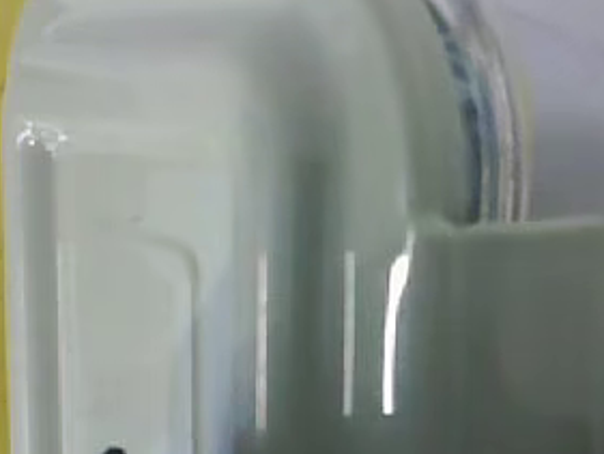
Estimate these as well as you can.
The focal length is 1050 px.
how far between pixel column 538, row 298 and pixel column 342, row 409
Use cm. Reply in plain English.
Straight-line distance, pixel column 538, row 298 to pixel column 342, row 409: 2.1 cm.

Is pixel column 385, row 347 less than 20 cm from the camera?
yep

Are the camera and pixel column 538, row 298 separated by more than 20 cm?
nope

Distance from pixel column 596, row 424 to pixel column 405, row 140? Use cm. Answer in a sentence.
The actual distance between pixel column 405, row 140 and pixel column 596, row 424 is close to 3.6 cm.

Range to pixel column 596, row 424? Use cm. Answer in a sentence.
The depth of pixel column 596, row 424 is 10.4 cm.

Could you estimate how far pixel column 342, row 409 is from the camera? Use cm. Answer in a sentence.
Pixel column 342, row 409 is at a depth of 10.0 cm.

